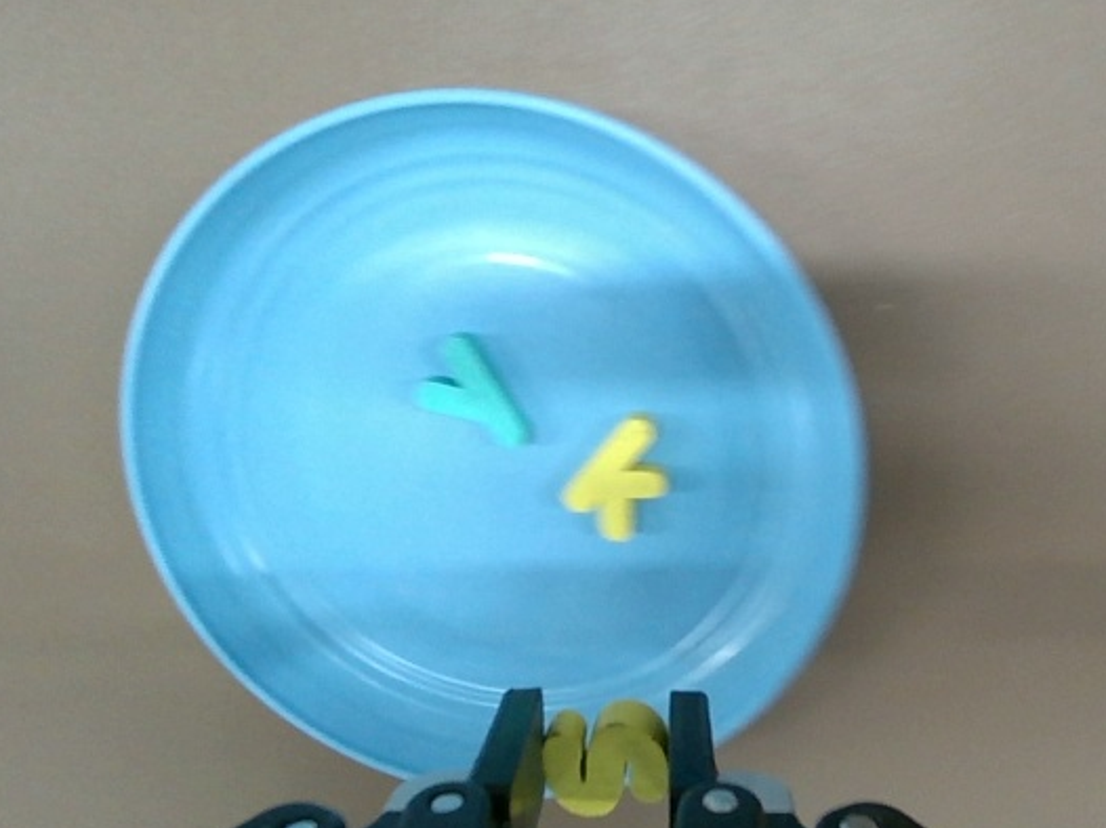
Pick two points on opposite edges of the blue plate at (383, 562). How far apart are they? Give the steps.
Physical span ≈ 19.1 cm
Edges: (125, 466), (850, 383)
Apparent span = √((850 - 125)² + (466 - 383)²) = 730 px
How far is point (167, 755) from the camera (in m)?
0.277
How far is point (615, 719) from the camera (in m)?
0.147
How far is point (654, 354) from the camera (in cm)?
22.1
